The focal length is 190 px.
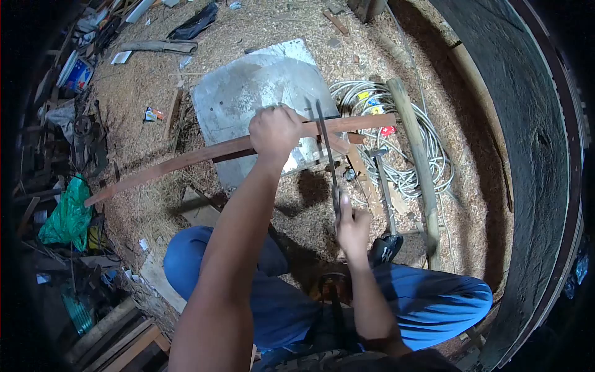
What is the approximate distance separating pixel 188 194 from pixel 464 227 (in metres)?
1.092

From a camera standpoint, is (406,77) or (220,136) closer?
(220,136)

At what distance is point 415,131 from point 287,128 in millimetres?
384

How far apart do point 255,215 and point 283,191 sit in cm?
38.2

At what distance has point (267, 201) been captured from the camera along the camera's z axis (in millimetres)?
282

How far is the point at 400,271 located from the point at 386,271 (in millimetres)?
50

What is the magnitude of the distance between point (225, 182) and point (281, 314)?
0.318 metres

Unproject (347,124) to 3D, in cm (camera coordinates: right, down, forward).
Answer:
(9.2, -14.5, 38.9)

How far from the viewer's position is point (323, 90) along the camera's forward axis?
39.4 cm

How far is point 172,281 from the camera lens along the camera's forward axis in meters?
0.224

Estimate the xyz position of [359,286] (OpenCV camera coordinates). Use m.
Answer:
(0.108, 0.189, 0.335)

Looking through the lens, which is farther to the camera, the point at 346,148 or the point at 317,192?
the point at 317,192

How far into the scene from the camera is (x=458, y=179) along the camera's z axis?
537 millimetres

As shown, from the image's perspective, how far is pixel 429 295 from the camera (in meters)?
0.343

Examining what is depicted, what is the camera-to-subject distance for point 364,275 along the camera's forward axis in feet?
1.090

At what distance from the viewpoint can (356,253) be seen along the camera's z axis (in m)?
0.342

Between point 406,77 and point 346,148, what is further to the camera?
point 406,77

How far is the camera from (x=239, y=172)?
16.23 inches

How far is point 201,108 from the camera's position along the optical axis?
37.7 cm

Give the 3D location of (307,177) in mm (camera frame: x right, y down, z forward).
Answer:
(7, -44, 606)

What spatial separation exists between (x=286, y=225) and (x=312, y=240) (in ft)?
0.349
